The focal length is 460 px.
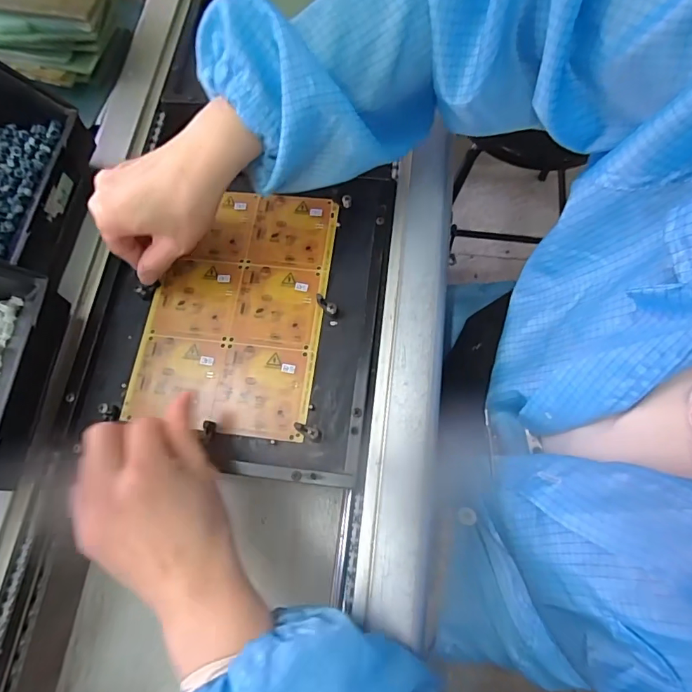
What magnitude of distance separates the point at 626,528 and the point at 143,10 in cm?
65.1

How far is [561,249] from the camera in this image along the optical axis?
31.0 centimetres

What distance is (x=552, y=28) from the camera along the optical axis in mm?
232

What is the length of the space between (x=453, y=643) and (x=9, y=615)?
15.67 inches

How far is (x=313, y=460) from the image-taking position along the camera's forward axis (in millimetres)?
338

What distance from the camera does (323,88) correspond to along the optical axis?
0.266 meters

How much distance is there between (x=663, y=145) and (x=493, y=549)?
0.381 metres

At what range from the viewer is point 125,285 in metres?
0.386

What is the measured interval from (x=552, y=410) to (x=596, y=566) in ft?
0.310

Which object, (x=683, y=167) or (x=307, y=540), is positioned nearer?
(x=683, y=167)

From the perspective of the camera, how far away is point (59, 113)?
0.371 metres

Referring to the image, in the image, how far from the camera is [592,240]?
0.290 meters

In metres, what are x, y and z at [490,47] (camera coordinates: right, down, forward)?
(0.083, -0.172, 0.263)

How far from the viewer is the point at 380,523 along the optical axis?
1.020 ft

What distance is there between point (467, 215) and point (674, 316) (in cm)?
107.6

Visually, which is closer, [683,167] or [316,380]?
[683,167]

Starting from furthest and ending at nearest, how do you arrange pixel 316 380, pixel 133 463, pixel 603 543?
1. pixel 316 380
2. pixel 133 463
3. pixel 603 543

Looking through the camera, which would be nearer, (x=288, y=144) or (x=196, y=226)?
(x=288, y=144)

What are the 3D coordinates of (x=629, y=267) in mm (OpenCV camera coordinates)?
(173, -48, 279)

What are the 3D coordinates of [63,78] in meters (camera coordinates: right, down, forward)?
(-0.273, -0.258, 0.442)

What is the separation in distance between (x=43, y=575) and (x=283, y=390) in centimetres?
24.4

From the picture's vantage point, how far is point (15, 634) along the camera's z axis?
1.086ft

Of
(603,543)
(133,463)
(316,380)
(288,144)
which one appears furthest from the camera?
(316,380)
